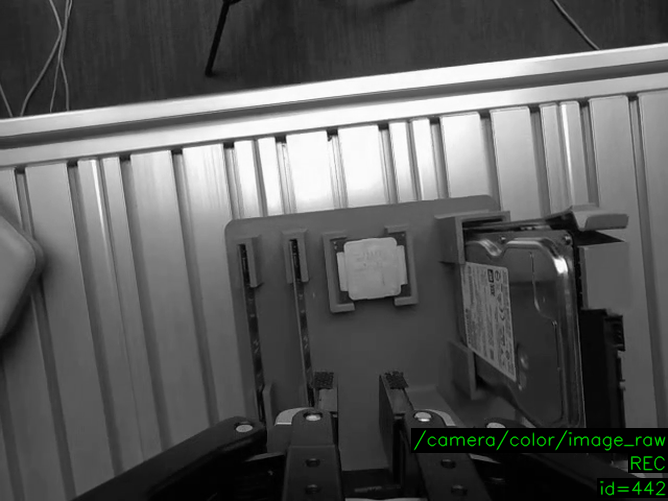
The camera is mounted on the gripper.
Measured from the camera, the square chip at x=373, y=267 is 29.7 cm away.
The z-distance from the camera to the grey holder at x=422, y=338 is 31.2 cm.
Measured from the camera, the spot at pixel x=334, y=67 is 110.9 cm away.
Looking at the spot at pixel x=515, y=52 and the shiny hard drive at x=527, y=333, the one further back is the spot at pixel x=515, y=52.
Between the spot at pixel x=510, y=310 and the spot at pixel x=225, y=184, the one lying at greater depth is the spot at pixel x=225, y=184.
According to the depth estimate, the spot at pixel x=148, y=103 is 31.1 cm from the camera.
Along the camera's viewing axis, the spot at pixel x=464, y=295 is 28.5 cm out.
